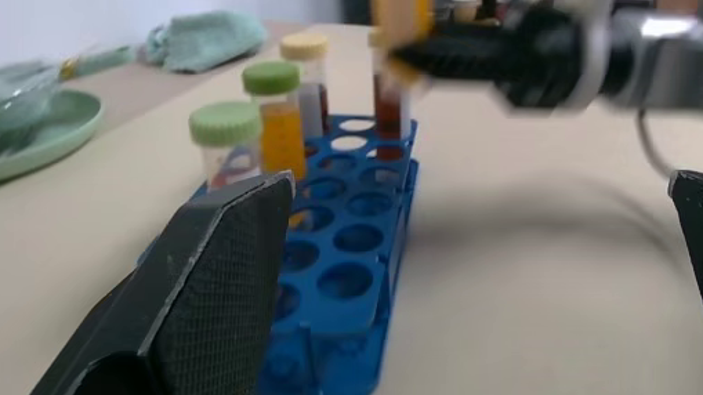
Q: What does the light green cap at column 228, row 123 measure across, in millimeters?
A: It measures about 33 mm.
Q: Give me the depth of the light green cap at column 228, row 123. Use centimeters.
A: 26.0 cm.
